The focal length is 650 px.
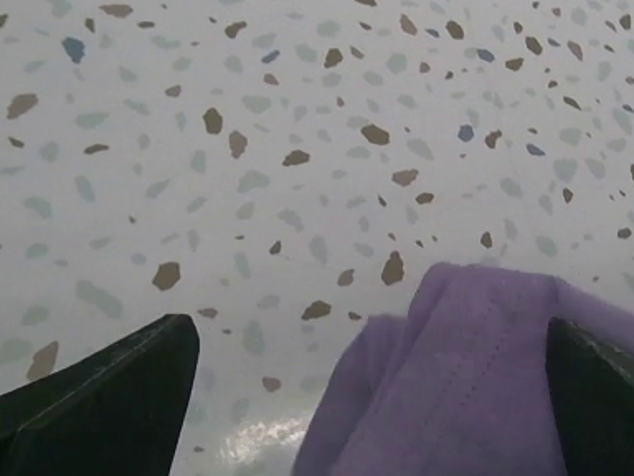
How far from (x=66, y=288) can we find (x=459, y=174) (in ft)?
0.869

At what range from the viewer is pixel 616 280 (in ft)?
1.454

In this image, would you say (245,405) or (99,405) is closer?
(99,405)

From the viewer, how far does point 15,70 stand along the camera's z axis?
435 mm

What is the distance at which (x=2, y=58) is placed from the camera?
1.434 ft

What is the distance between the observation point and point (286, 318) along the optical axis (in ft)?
1.303

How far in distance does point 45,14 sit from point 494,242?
13.48 inches

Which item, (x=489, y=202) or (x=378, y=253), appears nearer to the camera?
(x=378, y=253)

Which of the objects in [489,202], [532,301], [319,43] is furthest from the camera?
[319,43]

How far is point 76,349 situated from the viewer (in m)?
0.373

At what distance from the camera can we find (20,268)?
38.6 centimetres

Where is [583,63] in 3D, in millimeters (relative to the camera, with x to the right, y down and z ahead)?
(228, -149, 522)

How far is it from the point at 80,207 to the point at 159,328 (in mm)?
291

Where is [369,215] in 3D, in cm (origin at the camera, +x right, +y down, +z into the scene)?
(3.6, -1.5, 43.3)

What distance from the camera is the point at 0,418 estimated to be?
0.093m

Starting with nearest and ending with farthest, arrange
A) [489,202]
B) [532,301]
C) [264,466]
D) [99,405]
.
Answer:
[99,405] → [532,301] → [264,466] → [489,202]

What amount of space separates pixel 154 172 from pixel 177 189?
0.060 ft

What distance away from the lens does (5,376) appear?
1.189 ft

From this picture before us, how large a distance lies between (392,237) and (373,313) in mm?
55

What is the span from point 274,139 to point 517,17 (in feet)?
0.815

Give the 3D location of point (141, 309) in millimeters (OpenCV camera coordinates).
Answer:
(-99, 41, 387)

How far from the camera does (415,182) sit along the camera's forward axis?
1.473 ft

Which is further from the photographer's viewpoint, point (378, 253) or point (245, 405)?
point (378, 253)
